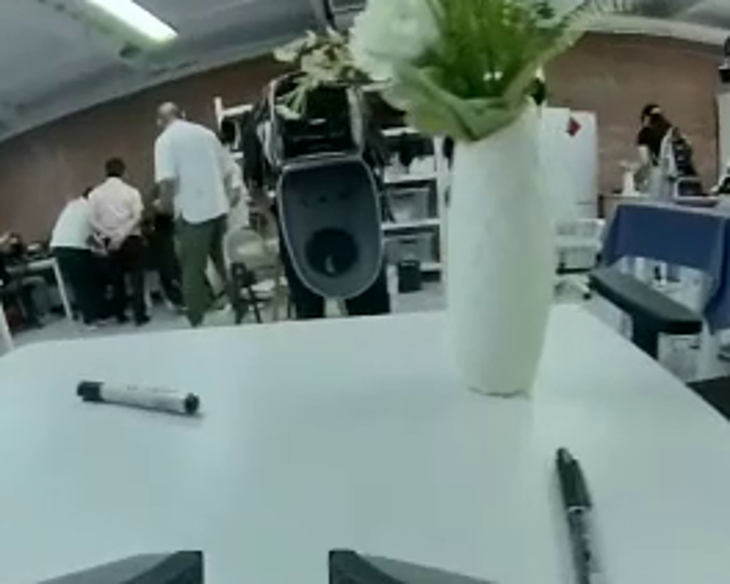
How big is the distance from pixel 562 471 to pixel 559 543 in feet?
0.154

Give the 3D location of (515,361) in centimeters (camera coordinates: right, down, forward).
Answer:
(10.8, 4.7, 29.9)

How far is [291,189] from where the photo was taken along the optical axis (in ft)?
4.434

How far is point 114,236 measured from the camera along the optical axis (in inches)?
129.88

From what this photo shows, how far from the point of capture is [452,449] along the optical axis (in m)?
0.246

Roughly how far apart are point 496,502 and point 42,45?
4.826 metres

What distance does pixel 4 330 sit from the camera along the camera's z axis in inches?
86.16

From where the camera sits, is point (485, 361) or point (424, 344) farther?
point (424, 344)

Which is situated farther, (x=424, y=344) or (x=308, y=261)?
(x=308, y=261)

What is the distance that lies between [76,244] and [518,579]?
4.312m

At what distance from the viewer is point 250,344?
457 millimetres

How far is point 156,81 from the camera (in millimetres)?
4114

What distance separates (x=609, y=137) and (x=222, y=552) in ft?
16.249

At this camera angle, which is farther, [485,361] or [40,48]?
[40,48]

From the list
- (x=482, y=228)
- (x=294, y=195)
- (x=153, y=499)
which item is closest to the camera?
(x=153, y=499)

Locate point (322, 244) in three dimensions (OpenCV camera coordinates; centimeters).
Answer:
(-13.8, -15.7, 139.6)

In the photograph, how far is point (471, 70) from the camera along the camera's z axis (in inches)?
10.18

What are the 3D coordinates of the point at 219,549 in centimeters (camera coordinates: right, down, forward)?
(-6.5, 12.3, 16.7)

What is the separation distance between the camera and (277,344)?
450mm

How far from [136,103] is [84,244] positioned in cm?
184.7

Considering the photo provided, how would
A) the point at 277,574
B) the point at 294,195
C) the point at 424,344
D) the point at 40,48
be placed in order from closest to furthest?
the point at 277,574 → the point at 424,344 → the point at 294,195 → the point at 40,48

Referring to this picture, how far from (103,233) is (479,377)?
3.864 m

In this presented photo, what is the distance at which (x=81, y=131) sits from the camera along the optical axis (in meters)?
4.091
